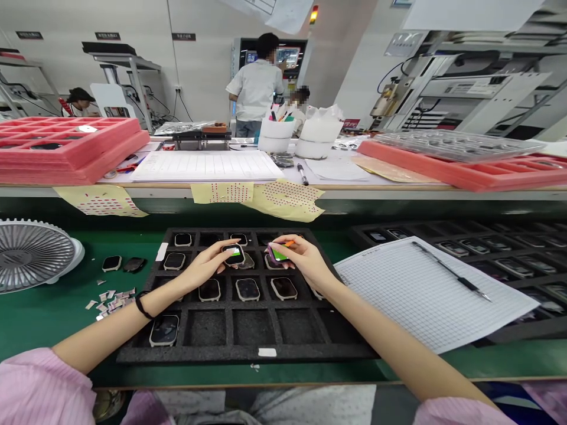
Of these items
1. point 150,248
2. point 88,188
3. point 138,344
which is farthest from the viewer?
point 150,248

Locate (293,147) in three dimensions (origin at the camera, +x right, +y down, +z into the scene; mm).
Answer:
(25, -261, 611)

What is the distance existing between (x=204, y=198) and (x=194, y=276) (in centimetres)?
20.0

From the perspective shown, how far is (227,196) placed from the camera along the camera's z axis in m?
0.377

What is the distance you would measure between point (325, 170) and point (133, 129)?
0.520m

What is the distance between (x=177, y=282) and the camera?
247mm

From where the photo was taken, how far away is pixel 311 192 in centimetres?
42.2

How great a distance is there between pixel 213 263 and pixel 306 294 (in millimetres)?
190

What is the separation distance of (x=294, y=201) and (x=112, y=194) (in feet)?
1.248

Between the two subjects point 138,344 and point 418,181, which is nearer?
point 138,344

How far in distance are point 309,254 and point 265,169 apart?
24.5cm

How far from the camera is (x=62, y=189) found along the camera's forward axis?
10.07 inches

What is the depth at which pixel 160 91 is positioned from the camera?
84.99 inches

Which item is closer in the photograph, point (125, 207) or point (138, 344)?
point (138, 344)

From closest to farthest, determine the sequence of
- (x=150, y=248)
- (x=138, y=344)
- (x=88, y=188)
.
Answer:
(x=138, y=344) < (x=88, y=188) < (x=150, y=248)

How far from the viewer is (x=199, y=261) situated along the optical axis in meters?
0.282

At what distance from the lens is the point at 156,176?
1.046 feet

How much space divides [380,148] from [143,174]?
61.4 centimetres

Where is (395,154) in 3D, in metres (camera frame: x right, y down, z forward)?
(0.267, -0.193, 0.584)

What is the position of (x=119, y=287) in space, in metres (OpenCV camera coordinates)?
(-0.341, 0.215, 0.318)

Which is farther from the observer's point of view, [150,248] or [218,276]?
[150,248]

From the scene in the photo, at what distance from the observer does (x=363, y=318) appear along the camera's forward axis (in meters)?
0.307

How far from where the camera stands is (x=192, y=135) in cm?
46.8
